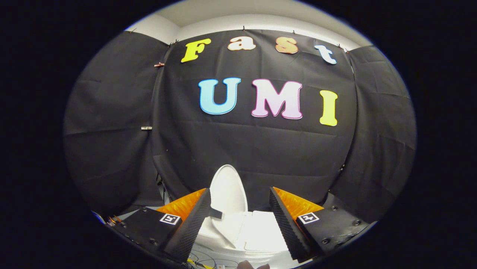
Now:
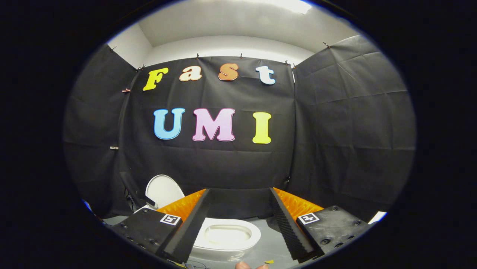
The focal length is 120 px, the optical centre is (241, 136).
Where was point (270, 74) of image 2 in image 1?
[330, 54]
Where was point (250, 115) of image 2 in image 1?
[317, 92]
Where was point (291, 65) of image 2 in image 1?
[344, 50]
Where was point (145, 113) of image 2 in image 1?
[187, 85]
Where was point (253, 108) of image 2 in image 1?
[319, 85]
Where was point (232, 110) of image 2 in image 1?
[299, 84]
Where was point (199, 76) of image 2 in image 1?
[253, 46]
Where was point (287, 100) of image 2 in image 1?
[349, 83]
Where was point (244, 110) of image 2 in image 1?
[311, 86]
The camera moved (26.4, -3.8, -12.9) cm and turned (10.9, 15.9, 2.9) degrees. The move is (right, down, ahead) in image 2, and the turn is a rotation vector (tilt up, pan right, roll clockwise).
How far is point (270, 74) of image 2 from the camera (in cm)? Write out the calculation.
Same point in image 1: (330, 54)
Lens distortion: too large to triangulate
Depth ≈ 109.6 cm
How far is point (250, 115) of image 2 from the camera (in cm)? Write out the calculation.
Same point in image 1: (317, 92)
Lens distortion: too large to triangulate
Depth ≈ 104.9 cm
